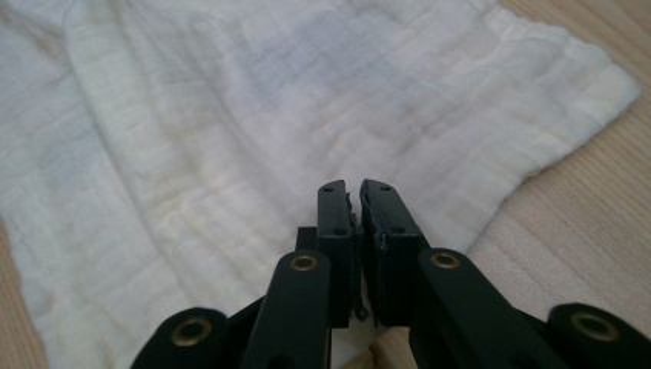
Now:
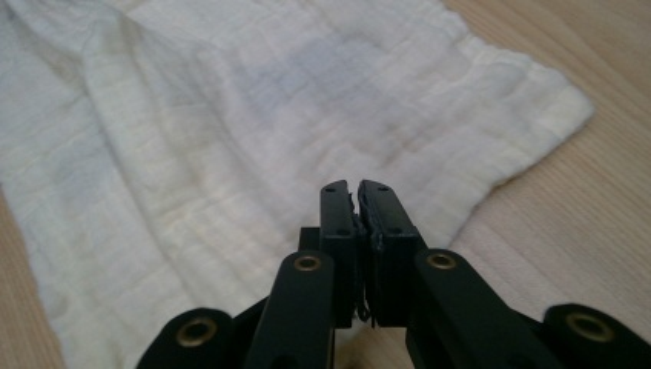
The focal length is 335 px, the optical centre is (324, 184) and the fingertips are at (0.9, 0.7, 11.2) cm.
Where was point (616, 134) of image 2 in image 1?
out of view
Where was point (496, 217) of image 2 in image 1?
[527, 212]
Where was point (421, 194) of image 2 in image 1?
[442, 185]
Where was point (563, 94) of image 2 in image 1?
[605, 73]
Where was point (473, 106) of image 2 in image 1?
[502, 87]
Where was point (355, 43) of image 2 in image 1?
[370, 16]
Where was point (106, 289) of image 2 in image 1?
[96, 285]
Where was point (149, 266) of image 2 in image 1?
[142, 261]
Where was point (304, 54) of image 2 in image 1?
[313, 28]
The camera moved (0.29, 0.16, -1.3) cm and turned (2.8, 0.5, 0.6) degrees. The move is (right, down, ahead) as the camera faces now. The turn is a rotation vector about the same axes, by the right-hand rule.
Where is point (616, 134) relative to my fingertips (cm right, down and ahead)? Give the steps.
In image 1: out of view, so can't triangulate
Depth ≈ 13.4 cm
Right of the camera = (x − centre x) × depth / focal length = (616 − 324) × 13.4 / 335 = 11.7 cm
Down from the camera = (y − centre y) × depth / focal length = (134 − 184) × 13.4 / 335 = -2.0 cm
Offset = (right, down, depth) − fingertips = (11.7, -2.0, 13.4) − (0.9, 0.7, 11.2) = (10.8, -2.7, 2.2) cm
Between the fingers? no
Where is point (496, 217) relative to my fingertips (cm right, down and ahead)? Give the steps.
In image 1: (527, 212)
Lens distortion: small
Corrected for the turn = (527, 212) rotated by (-2.8, -0.5, -0.6) degrees = (524, 226)
Parallax in x = 524 − 496 = 28 px
Pixels from centre = 524 − 324 = 200 px
Depth = (focal length × move right − pixels from centre × move ahead) / parallax = (335 × 0.29 − 200 × (-1.3)) / 28 = (97.15 − (-260)) / 28 = 357.15 / 28 = 12.8 cm
Right of the camera = (x − centre x) × depth / focal length = (496 − 324) × 12.8 / 335 = 6.6 cm
Down from the camera = (y − centre y) × depth / focal length = (217 − 184) × 12.8 / 335 = 1.3 cm
Offset = (right, down, depth) − fingertips = (6.6, 1.3, 12.8) − (0.9, 0.7, 11.2) = (5.7, 0.6, 1.6) cm
Between the fingers? no
